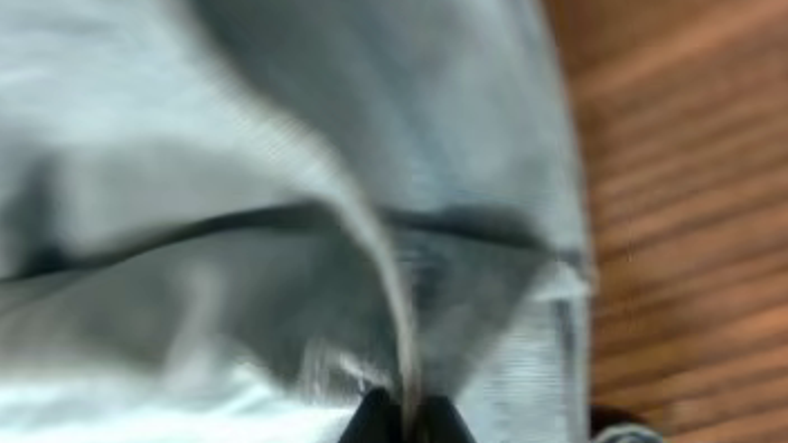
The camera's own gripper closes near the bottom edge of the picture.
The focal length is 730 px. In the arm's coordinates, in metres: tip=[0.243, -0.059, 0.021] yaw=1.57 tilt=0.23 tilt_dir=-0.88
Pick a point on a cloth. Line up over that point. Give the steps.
Cloth: at (139, 177)
Where the gripper would land: (436, 282)
Error right in the picture ≈ -0.051 m
Error up in the picture ≈ 0.012 m
Picture right, in the arm's axes = (cos(yaw), sin(yaw)) = (cos(1.57), sin(1.57)) = (0.001, 1.000)
Picture up, in the arm's axes = (-sin(yaw), cos(yaw)) = (-1.000, 0.001)
Move = error right × picture right + error up × picture up = -0.051 × (0.001, 1.000) + 0.012 × (-1.000, 0.001) = (-0.012, -0.051) m
Target = tip + move = (0.243, -0.059) + (-0.012, -0.051) = (0.231, -0.110) m
Length of the move = √((-0.012)² + (-0.051)²) = 0.052 m
Lined up already (within 0.02 m)? 0.052 ≥ 0.02, so no
